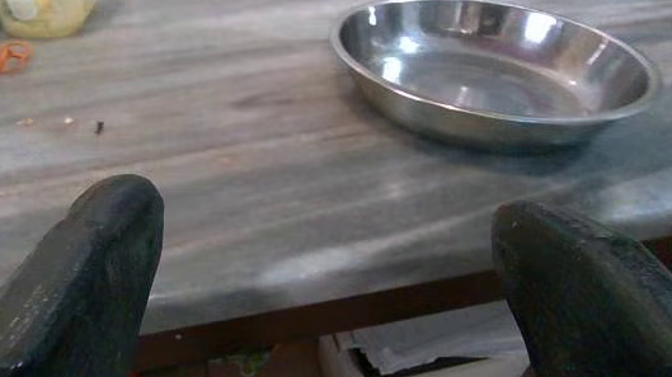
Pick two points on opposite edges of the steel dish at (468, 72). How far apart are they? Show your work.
Real span ~ 14.1 cm
Endpoints: (340, 59), (654, 92)
Apparent span = sqrt((654 - 340)**2 + (92 - 59)**2) = 316 px
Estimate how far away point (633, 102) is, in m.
0.241
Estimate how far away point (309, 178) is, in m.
0.217
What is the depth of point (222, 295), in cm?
17.1
